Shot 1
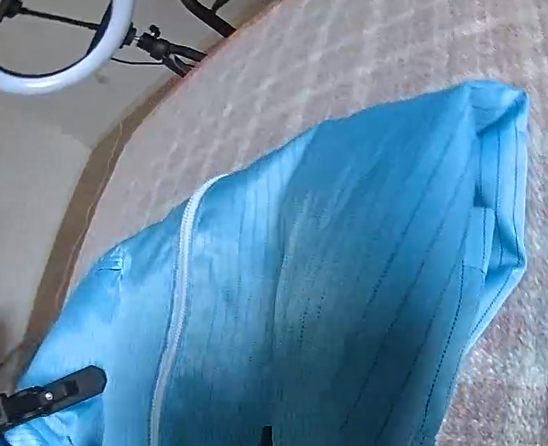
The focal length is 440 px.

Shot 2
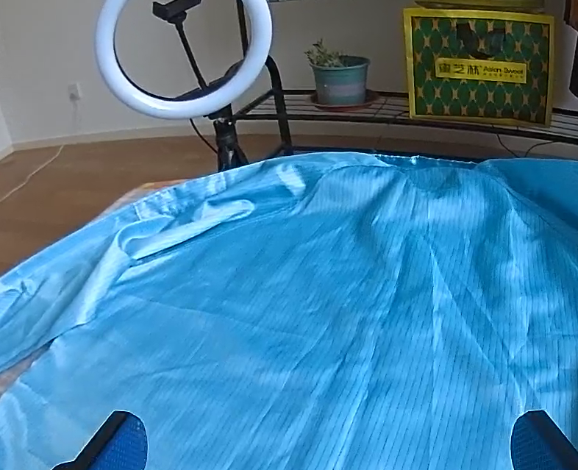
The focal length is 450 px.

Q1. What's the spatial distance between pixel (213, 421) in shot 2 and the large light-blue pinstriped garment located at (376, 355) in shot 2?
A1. approx. 5.0 inches

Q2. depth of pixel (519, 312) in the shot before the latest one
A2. approx. 4.6 inches

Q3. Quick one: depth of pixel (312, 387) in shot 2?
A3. approx. 12.0 inches

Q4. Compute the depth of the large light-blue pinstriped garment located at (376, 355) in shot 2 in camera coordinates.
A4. approx. 12.6 inches

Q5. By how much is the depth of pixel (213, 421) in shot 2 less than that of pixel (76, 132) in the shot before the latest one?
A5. 88.5 inches

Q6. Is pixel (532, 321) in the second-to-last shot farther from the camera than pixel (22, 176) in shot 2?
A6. nope

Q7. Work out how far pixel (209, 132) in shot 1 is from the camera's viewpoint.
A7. approx. 16.2 inches

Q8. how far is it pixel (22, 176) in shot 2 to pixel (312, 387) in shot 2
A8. approx. 85.4 inches

